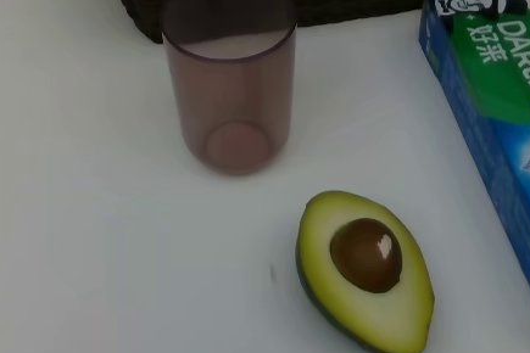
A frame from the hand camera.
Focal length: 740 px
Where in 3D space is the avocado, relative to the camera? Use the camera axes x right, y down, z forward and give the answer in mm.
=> 53, 25, 347
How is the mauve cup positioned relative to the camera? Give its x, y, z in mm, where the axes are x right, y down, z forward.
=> -10, -97, 384
